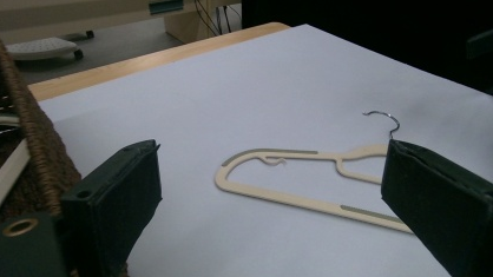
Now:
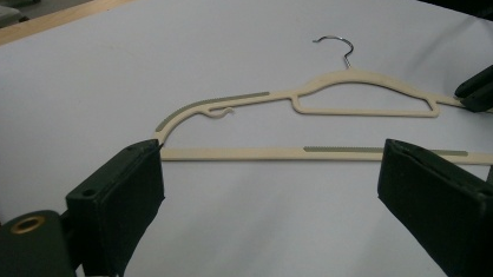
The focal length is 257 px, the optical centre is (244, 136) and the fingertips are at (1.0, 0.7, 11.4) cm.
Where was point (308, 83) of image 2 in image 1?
[353, 150]
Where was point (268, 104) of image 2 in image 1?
[315, 162]
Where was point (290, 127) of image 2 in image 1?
[332, 186]
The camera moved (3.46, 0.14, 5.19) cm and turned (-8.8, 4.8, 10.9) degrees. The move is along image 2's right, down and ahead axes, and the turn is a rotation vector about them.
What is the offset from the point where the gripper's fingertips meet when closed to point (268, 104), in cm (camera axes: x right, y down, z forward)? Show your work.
Match in image 1: (315, 162)
Lens distortion: small
Corrected for the turn = (315, 162) rotated by (8.8, -4.8, -10.9) degrees = (292, 111)
Shift in x = 292 - 268 = 24 px
Pixels from centre = 292 - 244 = 48 px
Depth = (focal length · move right - pixels from centre · move ahead) / shift = (257 · 3.46 - 48 · 5.19) / 24 = (889.22 - 249.12) / 24 = 640.1 / 24 = 26.7 cm
Right of the camera = (x - centre x) · depth / focal length = (268 - 244) · 26.7 / 257 = 2.5 cm
Down from the camera = (y - centre y) · depth / focal length = (104 - 136) · 26.7 / 257 = -3.3 cm
Offset = (right, down, depth) - fingertips = (2.5, -3.3, 26.7) - (1.0, 0.7, 11.4) = (1.5, -4.0, 15.3) cm
Is that point where the fingertips would close? no
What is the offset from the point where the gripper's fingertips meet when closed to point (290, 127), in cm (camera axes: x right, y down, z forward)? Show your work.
Match in image 1: (332, 186)
Lens distortion: small
Corrected for the turn = (332, 186) rotated by (8.8, -4.8, -10.9) degrees = (312, 131)
Shift in x = 312 - 290 = 22 px
Pixels from centre = 312 - 244 = 68 px
Depth = (focal length · move right - pixels from centre · move ahead) / shift = (257 · 3.46 - 68 · 5.19) / 22 = (889.22 - 352.92) / 22 = 536.3 / 22 = 24.4 cm
Right of the camera = (x - centre x) · depth / focal length = (290 - 244) · 24.4 / 257 = 4.4 cm
Down from the camera = (y - centre y) · depth / focal length = (127 - 136) · 24.4 / 257 = -0.9 cm
Offset = (right, down, depth) - fingertips = (4.4, -0.9, 24.4) - (1.0, 0.7, 11.4) = (3.4, -1.6, 13.0) cm
Is that point where the fingertips would close? no
